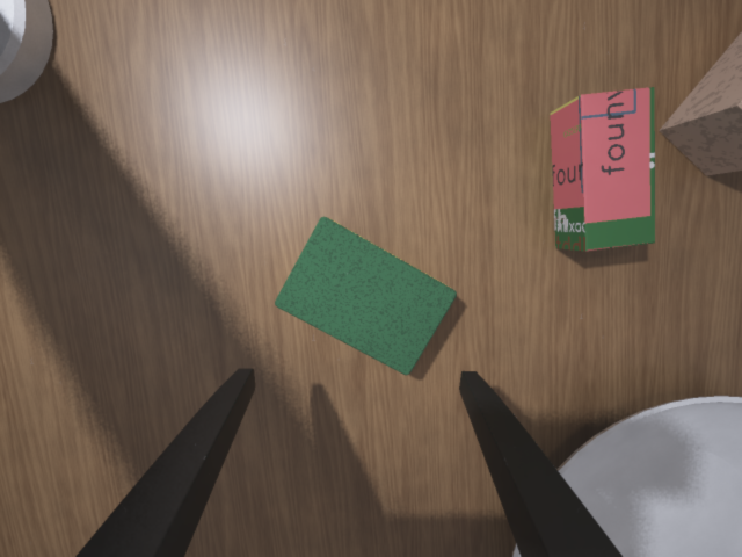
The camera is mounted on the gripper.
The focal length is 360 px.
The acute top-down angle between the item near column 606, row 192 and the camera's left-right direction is 83 degrees.
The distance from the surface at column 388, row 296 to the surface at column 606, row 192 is 13 cm.
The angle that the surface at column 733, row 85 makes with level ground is 90 degrees.
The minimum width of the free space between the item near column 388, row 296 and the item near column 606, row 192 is 7 cm.
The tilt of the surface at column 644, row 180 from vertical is 90 degrees.
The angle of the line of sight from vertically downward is 8 degrees.
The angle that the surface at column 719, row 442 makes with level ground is 20 degrees.
